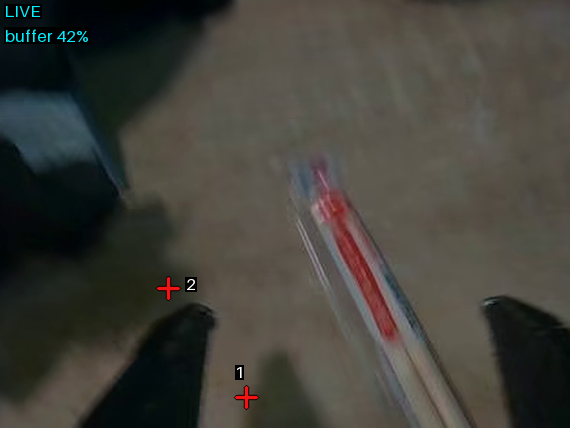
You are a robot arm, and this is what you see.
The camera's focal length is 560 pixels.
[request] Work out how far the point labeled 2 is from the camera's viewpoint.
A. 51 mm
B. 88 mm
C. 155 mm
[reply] C. 155 mm
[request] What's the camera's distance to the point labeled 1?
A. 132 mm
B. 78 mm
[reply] A. 132 mm
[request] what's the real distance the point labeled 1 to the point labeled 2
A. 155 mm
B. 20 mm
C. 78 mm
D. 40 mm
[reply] D. 40 mm
